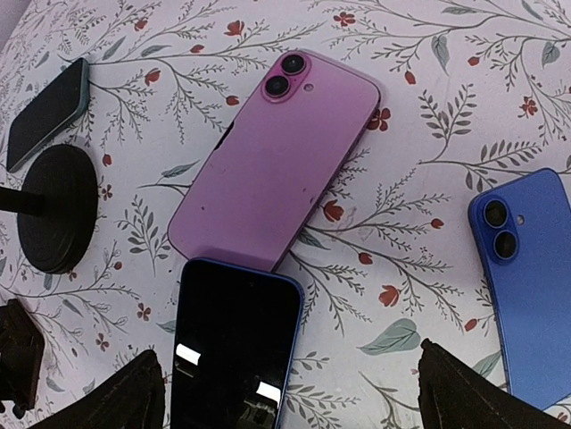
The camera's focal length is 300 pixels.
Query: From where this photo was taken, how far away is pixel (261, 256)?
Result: Pixel (261, 256) sits about 163 mm away.
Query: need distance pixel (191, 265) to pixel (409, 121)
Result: About 150 mm, straight-line.
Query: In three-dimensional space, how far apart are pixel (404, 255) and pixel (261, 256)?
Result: I get 77 mm.
